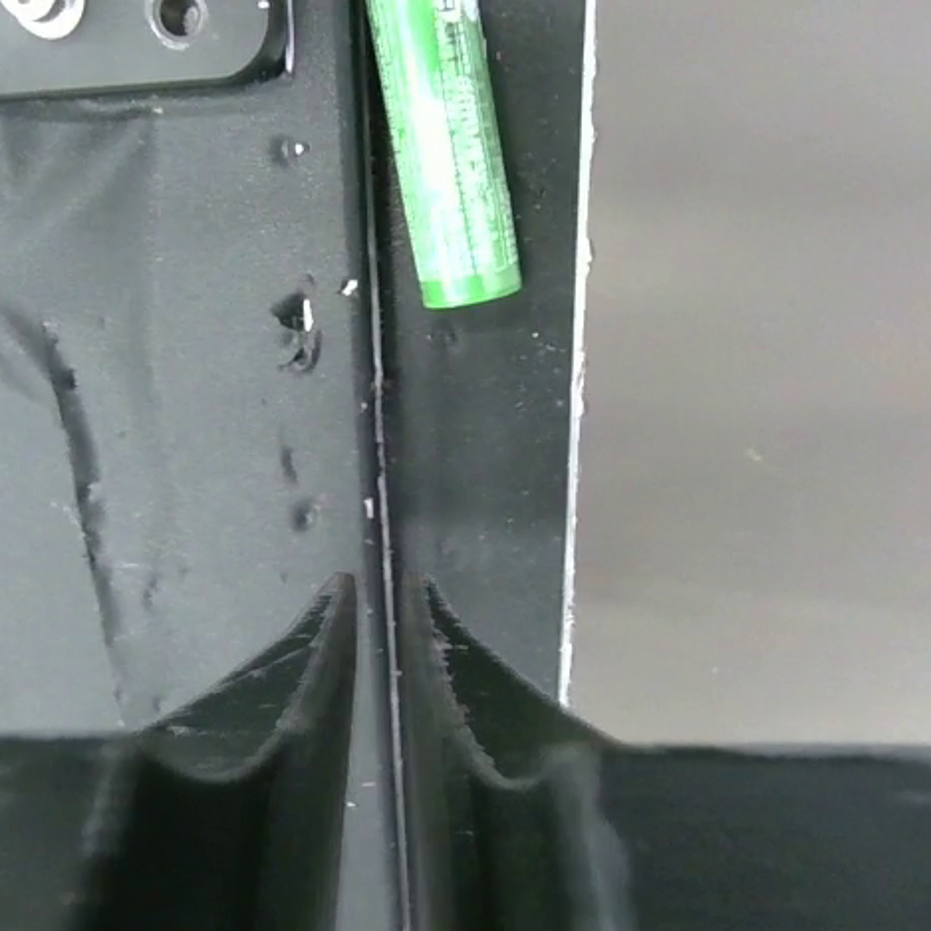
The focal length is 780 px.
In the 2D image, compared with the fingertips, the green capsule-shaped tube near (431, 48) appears higher.
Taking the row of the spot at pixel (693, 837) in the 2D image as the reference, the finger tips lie above it.
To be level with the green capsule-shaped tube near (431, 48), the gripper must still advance 6 cm.
